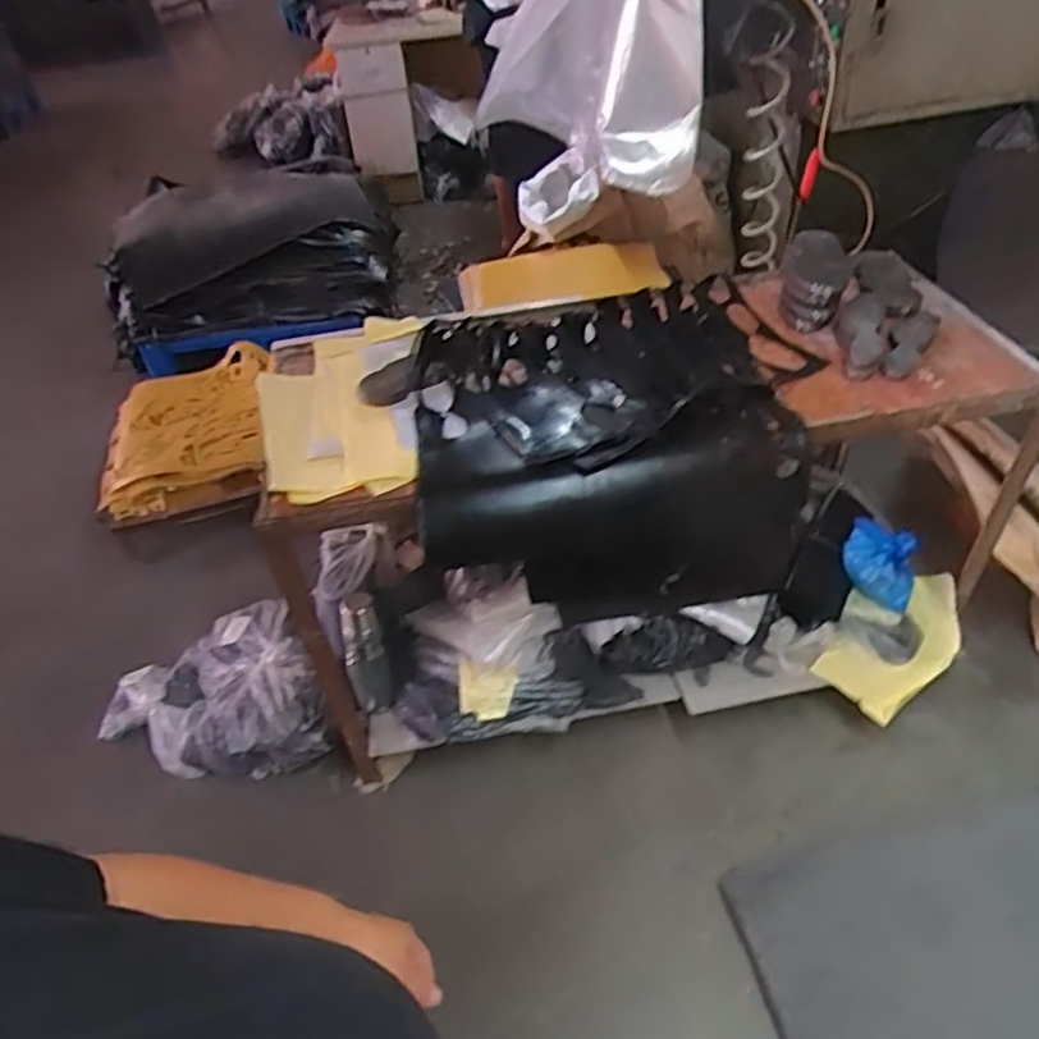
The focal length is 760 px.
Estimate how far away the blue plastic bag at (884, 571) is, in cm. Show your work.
Opposite edges: (908, 531), (881, 608)
Physical size ≈ 16.2 cm
Size in the image = √((908 - 881)² + (608 - 531)²) = 82 px
Depth = focal length × physical size / size in the image = 760 × 16.2 / 82 = 150.1 cm
